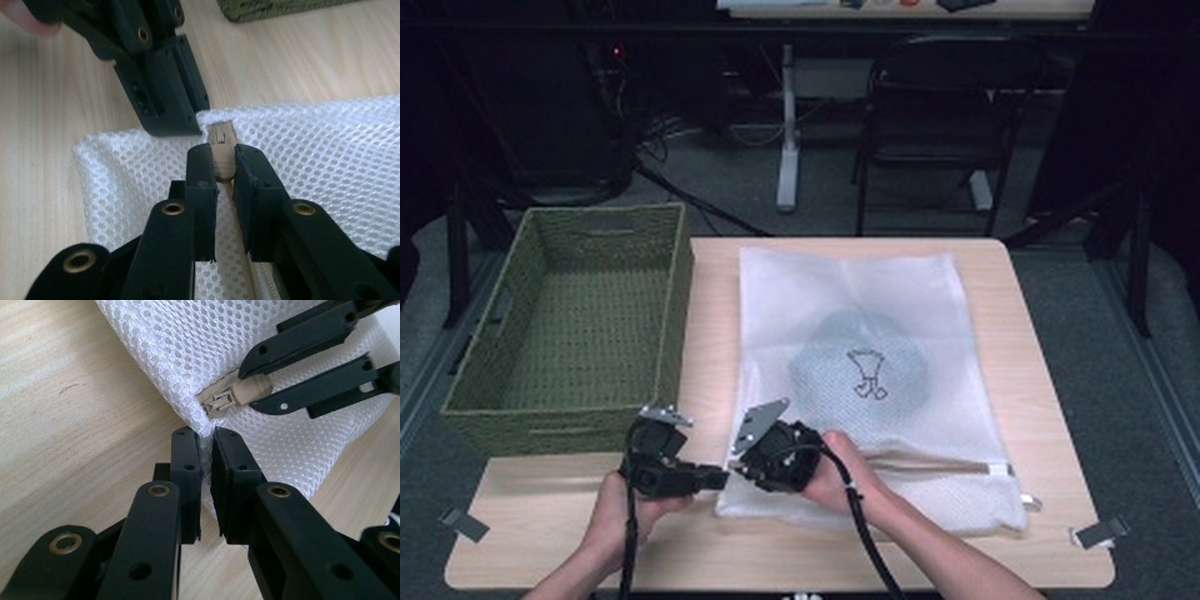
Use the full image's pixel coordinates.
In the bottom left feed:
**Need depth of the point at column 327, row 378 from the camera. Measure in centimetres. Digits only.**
9.1

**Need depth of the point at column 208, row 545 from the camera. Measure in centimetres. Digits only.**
12.7

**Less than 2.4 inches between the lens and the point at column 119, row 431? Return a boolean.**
False

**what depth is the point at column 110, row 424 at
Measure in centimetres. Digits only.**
11.8

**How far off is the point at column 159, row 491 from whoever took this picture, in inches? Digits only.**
2.6

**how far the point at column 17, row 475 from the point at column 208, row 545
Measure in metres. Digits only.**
0.085

